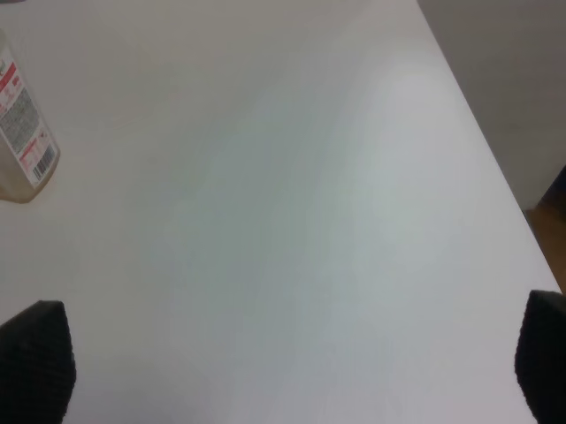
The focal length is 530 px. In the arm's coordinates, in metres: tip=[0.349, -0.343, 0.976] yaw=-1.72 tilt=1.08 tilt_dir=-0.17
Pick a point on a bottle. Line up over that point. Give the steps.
Bottle: pixel (23, 132)
Spot straight below the gripper: below the picture
Offset right in the picture ~ -0.183 m
Offset up in the picture ~ 0.241 m
Picture right, in the arm's axes = (cos(yaw), sin(yaw)) = (cos(-1.72), sin(-1.72)) = (-0.149, -0.989)
Picture up, in the arm's axes = (-sin(yaw), cos(yaw)) = (0.989, -0.149)
Move = offset right * picture right + offset up * picture up = -0.183 * (-0.149, -0.989) + 0.241 * (0.989, -0.149) = (0.266, 0.145) m
Target = tip + move = (0.349, -0.343) + (0.266, 0.145) = (0.615, -0.198) m
Distance to move = sqrt(0.266**2 + 0.145**2) = 0.303 m
Lined up before moving (within 0.02 m)? 0.303 >= 0.02, so no
